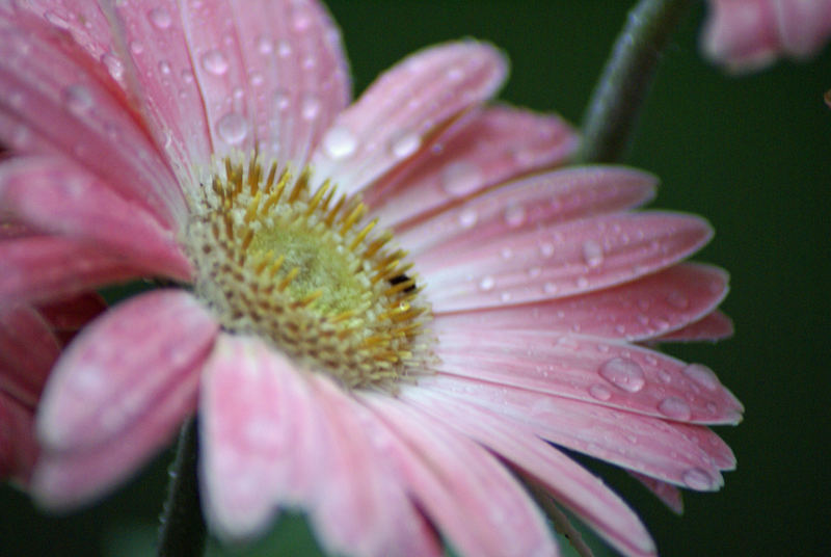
Report the point-to-point distance between the disc floret at pixel (x=305, y=274) and the pink petal at pixel (x=588, y=372). (in mm) 28
Along its longest axis, how long is the disc floret at pixel (x=305, y=274), in mm? 25
